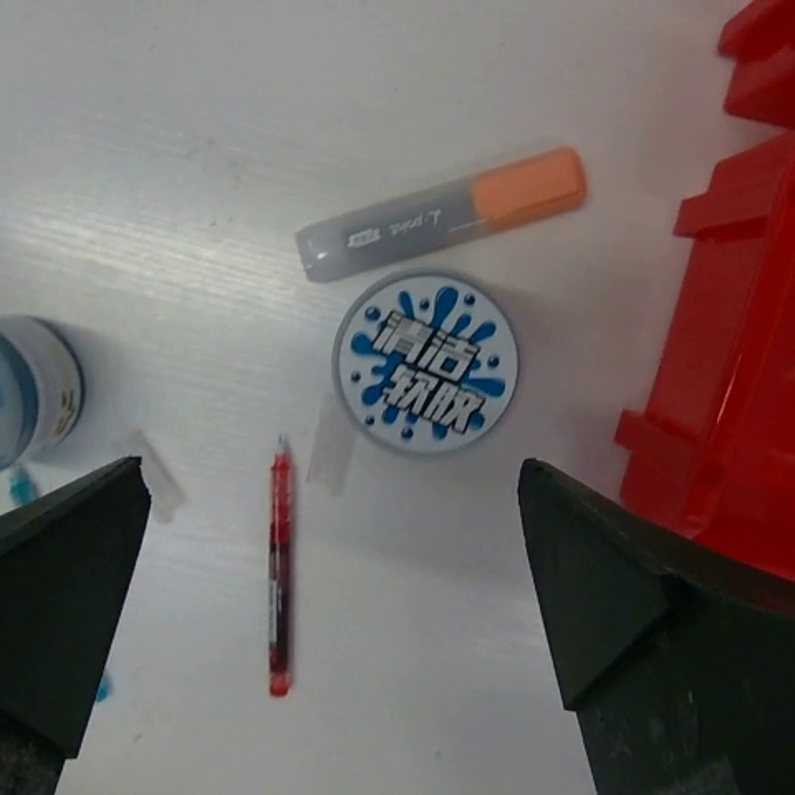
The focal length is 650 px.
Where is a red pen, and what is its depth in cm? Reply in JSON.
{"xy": [280, 562], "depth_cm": 29.3}
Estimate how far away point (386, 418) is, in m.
0.21
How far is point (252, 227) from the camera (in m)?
0.28
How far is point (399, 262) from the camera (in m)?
0.28
